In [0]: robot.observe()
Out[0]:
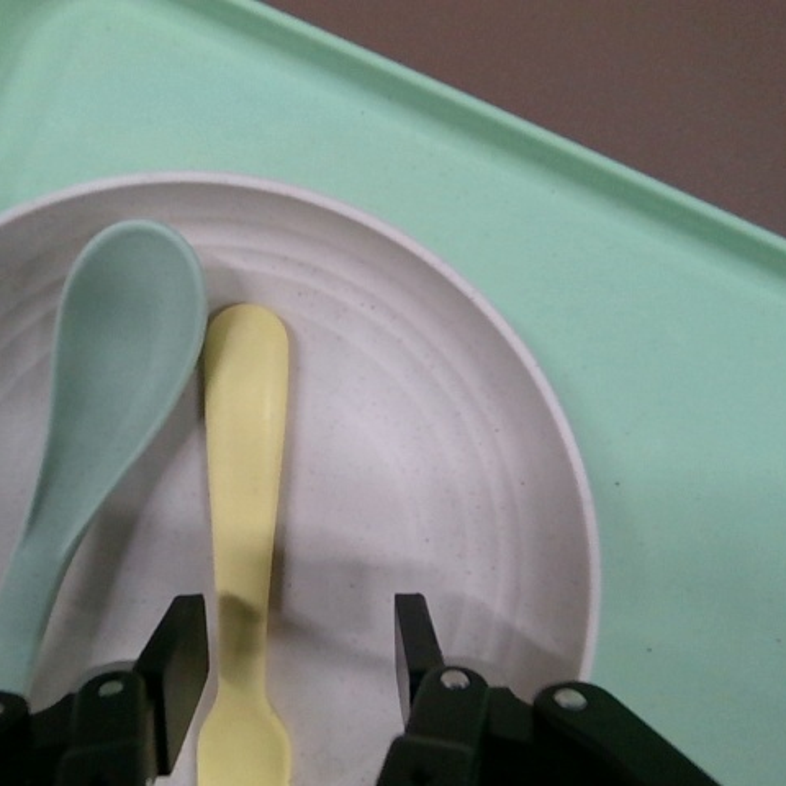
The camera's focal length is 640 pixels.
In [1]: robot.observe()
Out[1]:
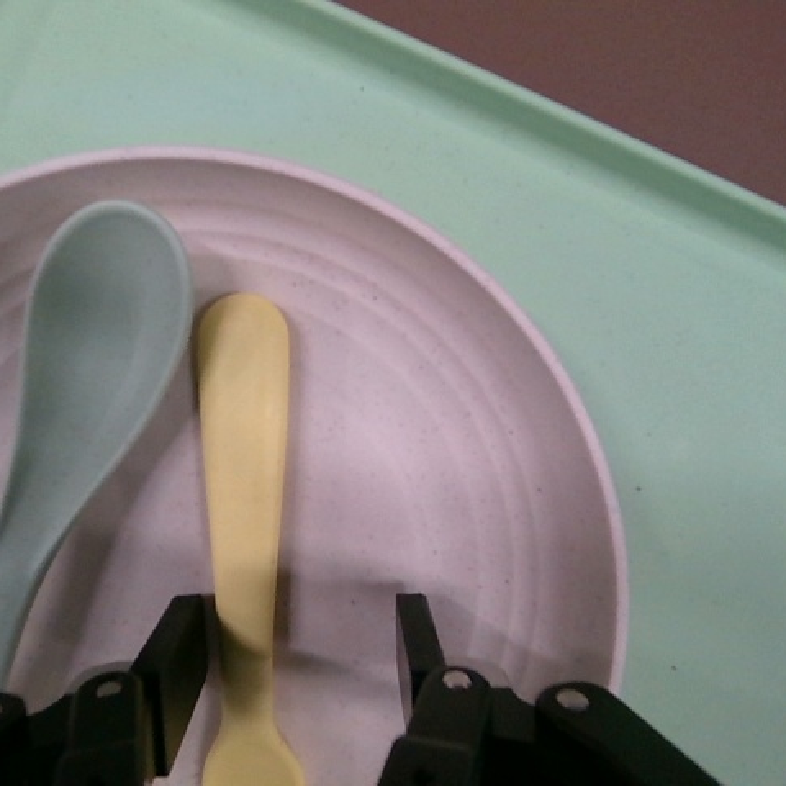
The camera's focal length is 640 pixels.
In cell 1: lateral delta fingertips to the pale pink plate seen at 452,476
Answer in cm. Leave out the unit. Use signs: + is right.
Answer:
3.9
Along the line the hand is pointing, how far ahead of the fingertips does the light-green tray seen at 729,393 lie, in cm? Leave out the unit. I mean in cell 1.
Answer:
0.7
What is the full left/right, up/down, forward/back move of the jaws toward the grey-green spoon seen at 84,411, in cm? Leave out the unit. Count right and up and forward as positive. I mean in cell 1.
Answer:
[-4.7, 5.8, -1.6]
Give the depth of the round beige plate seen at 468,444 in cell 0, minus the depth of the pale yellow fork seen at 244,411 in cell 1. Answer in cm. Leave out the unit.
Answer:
2.5
